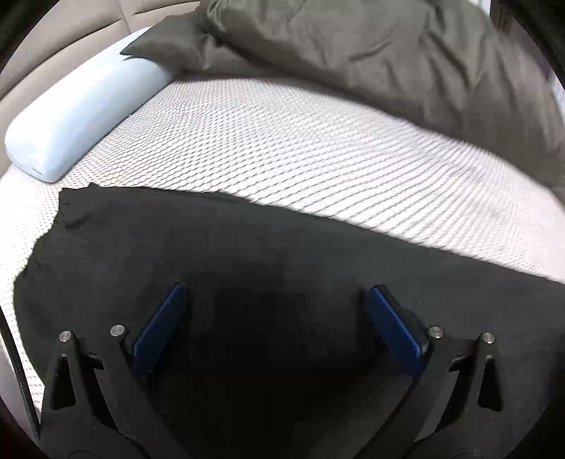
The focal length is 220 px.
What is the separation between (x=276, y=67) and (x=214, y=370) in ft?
1.698

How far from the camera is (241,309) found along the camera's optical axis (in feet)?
0.417

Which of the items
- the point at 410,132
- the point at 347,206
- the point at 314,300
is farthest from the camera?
the point at 410,132

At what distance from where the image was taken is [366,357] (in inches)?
4.17

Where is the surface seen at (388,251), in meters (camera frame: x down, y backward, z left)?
(0.020, -0.152, -0.084)

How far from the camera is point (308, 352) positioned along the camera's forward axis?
4.43 inches

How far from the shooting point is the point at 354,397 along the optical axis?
0.293 feet

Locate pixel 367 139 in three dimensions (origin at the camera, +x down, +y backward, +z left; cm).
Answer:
(-11.4, -25.4, -11.7)

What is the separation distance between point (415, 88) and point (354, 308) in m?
0.390

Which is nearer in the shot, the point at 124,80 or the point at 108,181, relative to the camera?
the point at 108,181

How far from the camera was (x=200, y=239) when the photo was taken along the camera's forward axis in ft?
0.504

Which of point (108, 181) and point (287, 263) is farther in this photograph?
point (108, 181)

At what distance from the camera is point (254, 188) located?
0.192 metres

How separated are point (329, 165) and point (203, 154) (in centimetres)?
13.8

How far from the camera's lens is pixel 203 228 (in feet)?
0.524

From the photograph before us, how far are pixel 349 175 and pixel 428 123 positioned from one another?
27.6 centimetres

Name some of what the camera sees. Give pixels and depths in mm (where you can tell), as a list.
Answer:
- beige headboard (53, 41)
- white mesh mattress (300, 141)
- crumpled grey duvet (388, 53): 274 mm
- pale blue pillow (81, 116)

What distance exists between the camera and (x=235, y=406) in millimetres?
88
